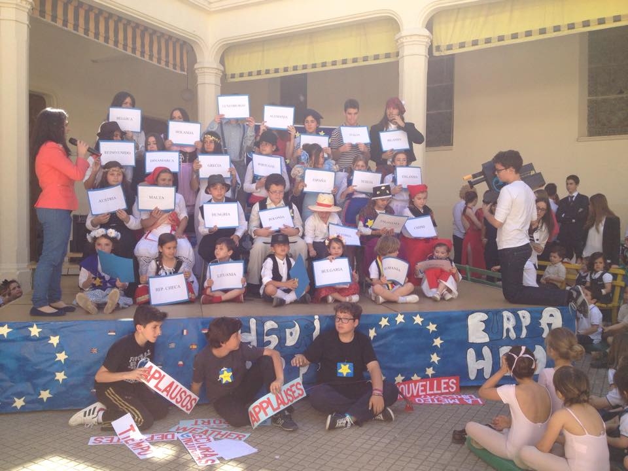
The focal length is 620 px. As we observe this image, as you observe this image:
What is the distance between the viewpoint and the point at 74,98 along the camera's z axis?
32.5ft

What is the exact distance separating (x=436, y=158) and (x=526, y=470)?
7734mm

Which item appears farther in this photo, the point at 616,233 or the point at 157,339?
the point at 616,233

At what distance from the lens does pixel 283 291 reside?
549 cm

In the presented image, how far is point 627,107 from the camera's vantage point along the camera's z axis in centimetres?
930

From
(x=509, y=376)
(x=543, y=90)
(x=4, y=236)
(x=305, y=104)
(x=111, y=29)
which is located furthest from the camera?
(x=305, y=104)

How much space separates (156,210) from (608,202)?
6898 millimetres

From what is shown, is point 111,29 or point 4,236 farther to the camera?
point 111,29

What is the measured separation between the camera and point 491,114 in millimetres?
10125

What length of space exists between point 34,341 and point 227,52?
6.34m

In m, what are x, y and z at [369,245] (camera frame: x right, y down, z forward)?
(0.57, 0.10, 6.29)

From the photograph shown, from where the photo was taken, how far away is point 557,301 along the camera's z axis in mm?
5246

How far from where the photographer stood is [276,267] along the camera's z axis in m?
5.52

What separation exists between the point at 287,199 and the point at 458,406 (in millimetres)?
2989

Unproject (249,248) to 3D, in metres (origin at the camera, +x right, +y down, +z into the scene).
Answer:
(-0.66, 0.13, 6.33)

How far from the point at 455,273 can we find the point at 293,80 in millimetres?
7045

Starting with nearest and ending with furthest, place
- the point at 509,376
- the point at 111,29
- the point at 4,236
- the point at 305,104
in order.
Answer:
the point at 509,376
the point at 4,236
the point at 111,29
the point at 305,104

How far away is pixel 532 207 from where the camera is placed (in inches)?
210

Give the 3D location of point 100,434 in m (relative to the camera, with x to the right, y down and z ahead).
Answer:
(-1.40, 1.30, 4.04)

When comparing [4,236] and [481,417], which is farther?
[4,236]

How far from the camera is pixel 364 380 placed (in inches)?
179

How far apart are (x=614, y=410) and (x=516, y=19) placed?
5.39 metres

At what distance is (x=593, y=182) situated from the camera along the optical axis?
369 inches
